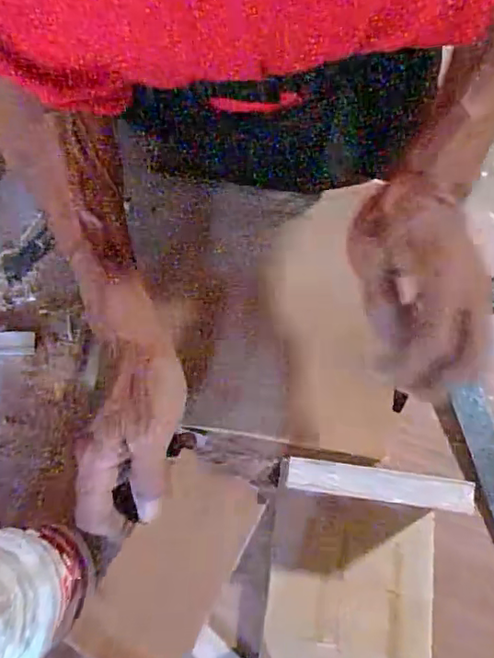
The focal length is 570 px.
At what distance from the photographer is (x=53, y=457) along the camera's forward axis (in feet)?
1.451

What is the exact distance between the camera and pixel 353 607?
0.404 meters

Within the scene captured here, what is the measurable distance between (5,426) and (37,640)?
0.176m

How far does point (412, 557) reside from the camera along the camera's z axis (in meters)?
0.411

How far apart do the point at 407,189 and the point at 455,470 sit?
22.7cm

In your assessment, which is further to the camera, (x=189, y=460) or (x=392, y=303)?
(x=189, y=460)

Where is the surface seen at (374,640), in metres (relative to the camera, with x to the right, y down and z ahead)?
(0.084, 0.202, 0.396)

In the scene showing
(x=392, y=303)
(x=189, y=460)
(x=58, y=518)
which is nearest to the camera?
(x=392, y=303)

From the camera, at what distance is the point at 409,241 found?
12.34 inches

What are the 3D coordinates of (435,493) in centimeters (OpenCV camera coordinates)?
(11.3, 9.7, 35.2)

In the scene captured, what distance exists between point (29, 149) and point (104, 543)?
33.0 cm

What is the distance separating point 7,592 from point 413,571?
259 mm

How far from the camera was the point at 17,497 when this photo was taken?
0.436 metres

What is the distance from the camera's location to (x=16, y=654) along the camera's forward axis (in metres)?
0.310

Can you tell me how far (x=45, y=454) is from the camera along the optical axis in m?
0.444

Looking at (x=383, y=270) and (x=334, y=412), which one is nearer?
(x=383, y=270)

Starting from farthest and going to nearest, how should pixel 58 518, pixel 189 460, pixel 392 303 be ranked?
pixel 58 518
pixel 189 460
pixel 392 303

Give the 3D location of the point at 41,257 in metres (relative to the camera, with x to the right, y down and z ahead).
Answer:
(-0.174, -0.062, 0.482)

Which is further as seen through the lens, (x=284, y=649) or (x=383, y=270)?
(x=284, y=649)

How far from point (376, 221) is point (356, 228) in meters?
0.013

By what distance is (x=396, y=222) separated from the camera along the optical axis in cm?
32.1

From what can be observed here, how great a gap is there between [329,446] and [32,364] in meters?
0.240

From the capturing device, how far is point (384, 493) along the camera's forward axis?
1.165 ft
